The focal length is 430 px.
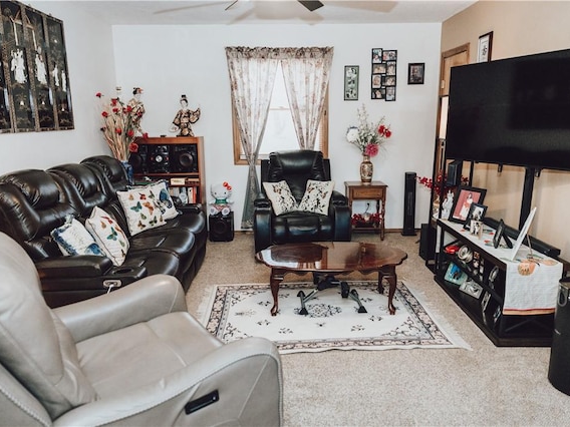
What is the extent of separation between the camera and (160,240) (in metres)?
3.51

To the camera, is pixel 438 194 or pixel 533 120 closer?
pixel 533 120

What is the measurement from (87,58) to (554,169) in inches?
169

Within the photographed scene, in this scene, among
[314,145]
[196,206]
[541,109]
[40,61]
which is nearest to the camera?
[541,109]

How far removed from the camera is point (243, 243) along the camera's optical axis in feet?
16.8

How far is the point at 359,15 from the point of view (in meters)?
4.70

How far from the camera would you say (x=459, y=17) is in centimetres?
461

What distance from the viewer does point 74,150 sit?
408 cm

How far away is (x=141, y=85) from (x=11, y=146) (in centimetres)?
245

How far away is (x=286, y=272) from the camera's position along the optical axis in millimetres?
3045

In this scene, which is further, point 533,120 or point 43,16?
point 43,16

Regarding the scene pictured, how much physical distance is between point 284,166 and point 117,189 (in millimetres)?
1837

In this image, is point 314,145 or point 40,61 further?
point 314,145

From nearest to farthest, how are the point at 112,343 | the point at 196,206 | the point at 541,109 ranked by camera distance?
the point at 112,343
the point at 541,109
the point at 196,206

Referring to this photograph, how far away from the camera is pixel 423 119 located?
17.6 ft

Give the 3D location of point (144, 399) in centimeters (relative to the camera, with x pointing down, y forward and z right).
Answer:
(54, 125, -41)

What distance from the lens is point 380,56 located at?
5.18m

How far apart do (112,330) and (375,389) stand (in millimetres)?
1377

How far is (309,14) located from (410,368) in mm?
3814

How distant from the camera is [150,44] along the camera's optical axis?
16.8 feet

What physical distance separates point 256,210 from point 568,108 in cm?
268

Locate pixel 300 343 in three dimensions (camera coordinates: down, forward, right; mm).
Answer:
(845, 2777, 101)

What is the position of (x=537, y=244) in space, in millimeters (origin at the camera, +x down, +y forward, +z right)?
(207, 2889, 1708)
